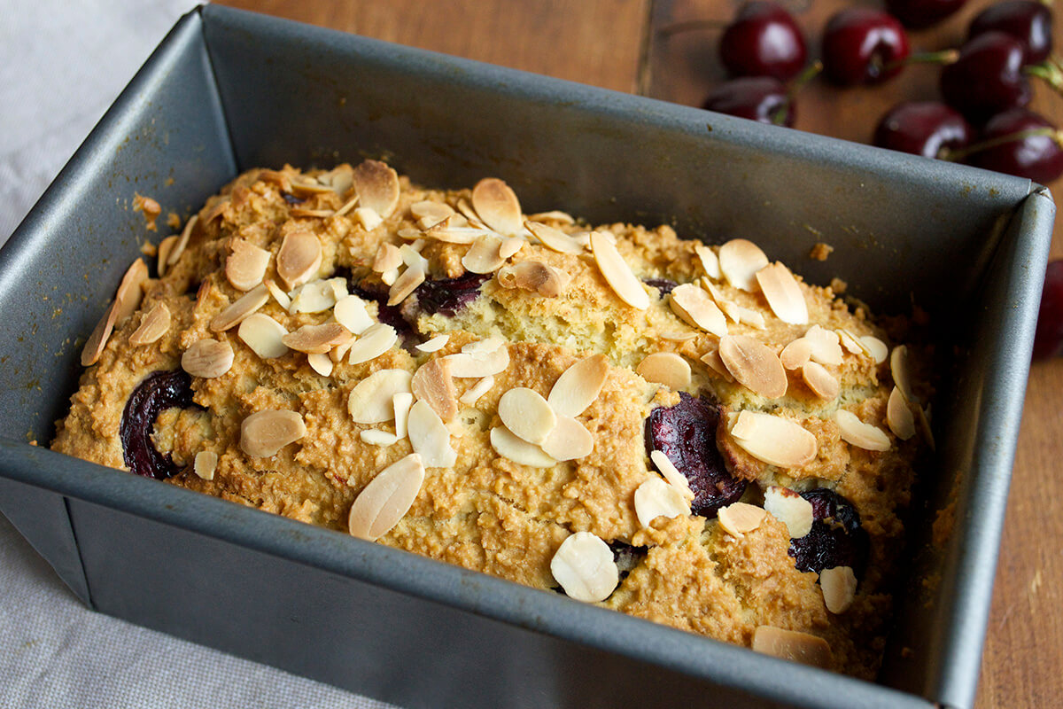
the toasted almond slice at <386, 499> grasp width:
1.0 centimetres
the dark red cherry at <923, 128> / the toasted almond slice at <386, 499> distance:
20.0 centimetres
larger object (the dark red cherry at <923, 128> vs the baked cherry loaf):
the baked cherry loaf
